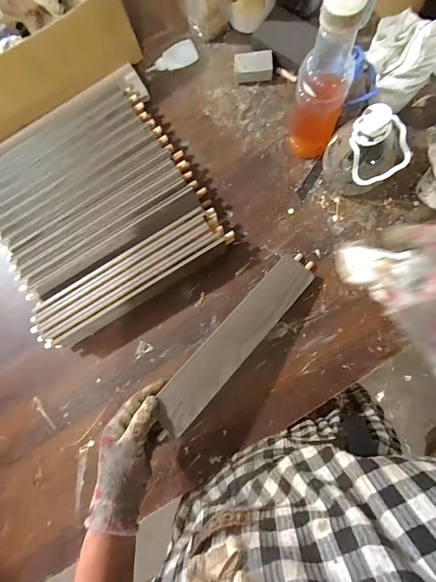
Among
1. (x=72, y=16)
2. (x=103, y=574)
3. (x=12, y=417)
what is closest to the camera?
(x=103, y=574)

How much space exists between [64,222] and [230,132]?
0.985 ft

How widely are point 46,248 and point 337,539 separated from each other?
0.47m

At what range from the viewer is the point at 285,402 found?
0.42 metres

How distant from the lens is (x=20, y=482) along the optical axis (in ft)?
1.48

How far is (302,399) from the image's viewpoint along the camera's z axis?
16.66 inches

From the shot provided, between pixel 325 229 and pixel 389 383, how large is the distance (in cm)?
95.4

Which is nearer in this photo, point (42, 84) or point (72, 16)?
point (72, 16)

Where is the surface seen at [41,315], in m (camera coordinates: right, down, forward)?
(-0.252, 0.035, 0.424)

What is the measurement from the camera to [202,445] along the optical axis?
42.8 cm

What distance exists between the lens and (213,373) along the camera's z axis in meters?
0.39

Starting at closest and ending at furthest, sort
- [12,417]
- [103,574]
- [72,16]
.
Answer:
[103,574] < [72,16] < [12,417]

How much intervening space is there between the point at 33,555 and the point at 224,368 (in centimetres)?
39.4

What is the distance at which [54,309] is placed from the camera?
42.3 cm

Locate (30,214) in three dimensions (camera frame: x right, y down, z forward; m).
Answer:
(-0.291, -0.118, 0.460)

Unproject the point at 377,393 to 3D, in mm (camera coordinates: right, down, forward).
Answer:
(607, 389, 1131)

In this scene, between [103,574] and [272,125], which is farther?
[272,125]

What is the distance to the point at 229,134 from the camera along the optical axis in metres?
0.49

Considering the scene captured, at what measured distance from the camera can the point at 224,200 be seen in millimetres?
473

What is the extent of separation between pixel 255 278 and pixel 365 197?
0.21 m

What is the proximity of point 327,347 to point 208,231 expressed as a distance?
239 mm

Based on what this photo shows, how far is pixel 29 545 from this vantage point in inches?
16.88

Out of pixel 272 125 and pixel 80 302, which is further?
pixel 272 125
